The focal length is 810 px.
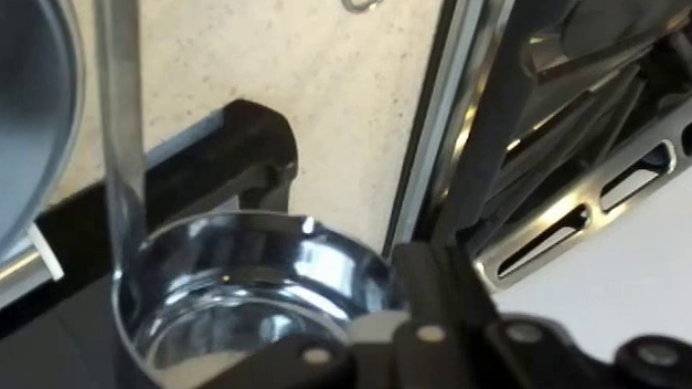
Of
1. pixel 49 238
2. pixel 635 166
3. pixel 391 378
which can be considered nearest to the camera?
pixel 391 378

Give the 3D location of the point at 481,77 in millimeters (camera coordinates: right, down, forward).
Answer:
(60, -52, 371)

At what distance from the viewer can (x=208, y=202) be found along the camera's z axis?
0.916 feet

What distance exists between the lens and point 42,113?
0.542 feet

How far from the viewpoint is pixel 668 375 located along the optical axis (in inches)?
4.69

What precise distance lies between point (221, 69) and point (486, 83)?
0.479ft

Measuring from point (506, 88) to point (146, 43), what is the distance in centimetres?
18.6

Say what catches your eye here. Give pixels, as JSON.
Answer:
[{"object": "silver spoon", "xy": [238, 259]}]

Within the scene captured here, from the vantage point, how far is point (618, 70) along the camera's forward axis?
1.557 feet

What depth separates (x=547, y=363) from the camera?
0.12 metres

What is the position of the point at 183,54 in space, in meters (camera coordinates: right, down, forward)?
(-0.051, -0.044, 0.252)

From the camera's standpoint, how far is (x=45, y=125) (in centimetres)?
16.9

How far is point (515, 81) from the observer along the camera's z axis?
14.31 inches

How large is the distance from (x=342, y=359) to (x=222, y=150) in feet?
0.56

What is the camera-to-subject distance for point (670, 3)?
51.5 cm

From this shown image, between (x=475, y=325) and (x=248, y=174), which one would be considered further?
(x=248, y=174)

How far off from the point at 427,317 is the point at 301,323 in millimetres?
30

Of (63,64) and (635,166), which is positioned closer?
(63,64)
